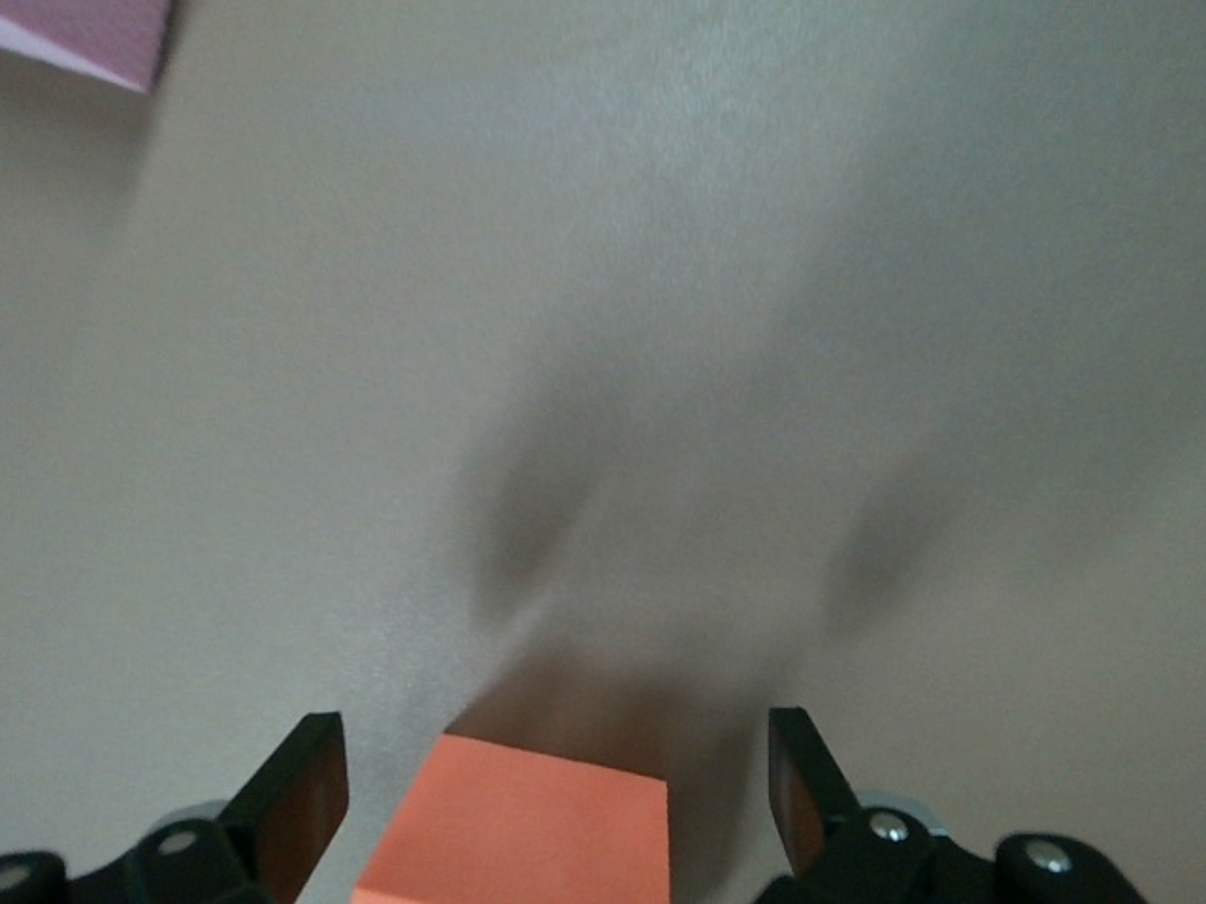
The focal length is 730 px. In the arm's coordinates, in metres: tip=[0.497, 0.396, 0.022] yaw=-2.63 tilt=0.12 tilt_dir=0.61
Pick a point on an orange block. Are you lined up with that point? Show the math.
Orange block: at (500, 823)
Going straight down, the gripper lands at: (577, 672)
Gap right in the image ≈ -0.012 m
Gap up in the image ≈ -0.019 m
Image right, in the arm's axes = (cos(yaw), sin(yaw)) = (cos(-2.63), sin(-2.63)) = (-0.872, -0.490)
Image up, in the arm's axes = (-sin(yaw), cos(yaw)) = (0.490, -0.872)
Move = gap right · image right + gap up · image up = -0.012 · (-0.872, -0.490) + (-0.019) · (0.490, -0.872) = (0.001, 0.022) m
New position = tip + move = (0.497, 0.396) + (0.001, 0.022) = (0.498, 0.418) m
Length of the move = √(0.001² + 0.022²) = 0.022 m
Lined up (within 0.02 m)? 0.022 ≥ 0.02, so no
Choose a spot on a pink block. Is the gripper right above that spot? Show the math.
Pink block: at (106, 38)
Going straight down, the gripper lands at: (577, 672)
Gap right in the image ≈ -0.096 m
Gap up in the image ≈ 0.151 m
Image right, in the arm's axes = (cos(yaw), sin(yaw)) = (cos(-2.63), sin(-2.63)) = (-0.872, -0.490)
Image up, in the arm's axes = (-sin(yaw), cos(yaw)) = (0.490, -0.872)
Move = gap right · image right + gap up · image up = -0.096 · (-0.872, -0.490) + 0.151 · (0.490, -0.872) = (0.158, -0.085) m
New position = tip + move = (0.497, 0.396) + (0.158, -0.085) = (0.655, 0.311) m
Length of the move = √(0.158² + (-0.085)²) = 0.179 m
Lined up (within 0.02 m)? 0.179 ≥ 0.02, so no
